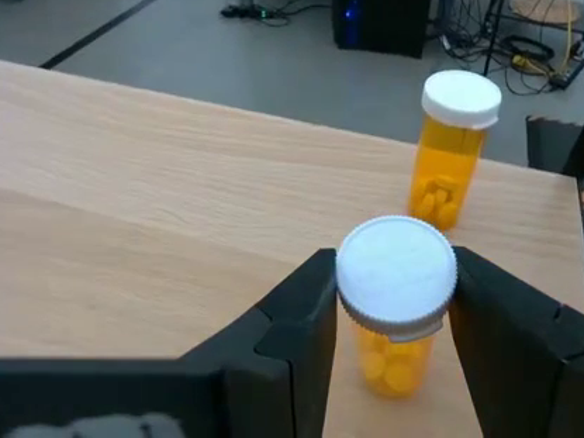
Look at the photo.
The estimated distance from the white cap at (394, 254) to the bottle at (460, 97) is 77 millimeters.
